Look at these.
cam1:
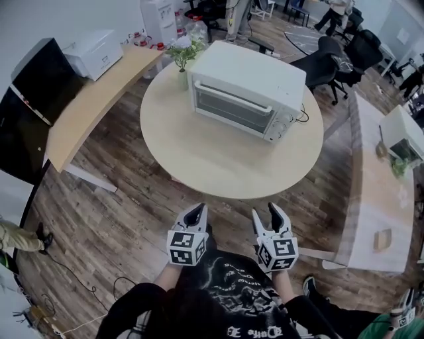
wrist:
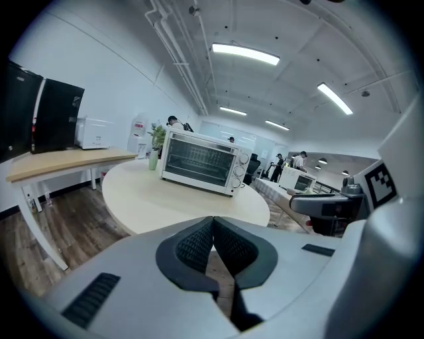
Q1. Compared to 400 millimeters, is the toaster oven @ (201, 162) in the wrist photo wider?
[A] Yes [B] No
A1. B

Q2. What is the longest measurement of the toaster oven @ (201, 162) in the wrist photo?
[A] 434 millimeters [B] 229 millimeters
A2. A

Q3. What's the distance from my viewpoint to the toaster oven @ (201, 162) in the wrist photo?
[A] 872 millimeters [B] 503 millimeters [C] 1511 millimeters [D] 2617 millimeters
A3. B

